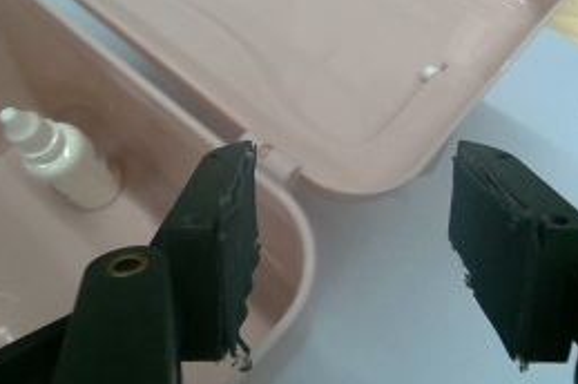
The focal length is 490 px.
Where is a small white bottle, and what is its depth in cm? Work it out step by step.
Pixel: (63, 159)
Edge pixels: (36, 176), (80, 132)
Apparent size = √((80 − 36)² + (176 − 132)²) = 62 px
Actual size ≈ 2.8 cm
Depth = focal length × actual size / apparent size = 490 × 2.8 / 62 = 22.1 cm
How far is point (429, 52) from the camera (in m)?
0.21
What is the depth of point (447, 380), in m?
0.23
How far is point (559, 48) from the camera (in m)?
0.31
